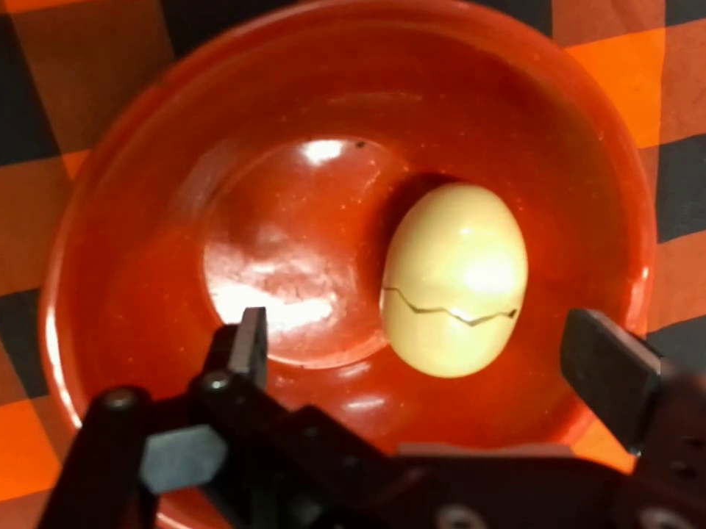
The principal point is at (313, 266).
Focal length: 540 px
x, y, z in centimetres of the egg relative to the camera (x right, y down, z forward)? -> (4.2, -0.3, 16.0)
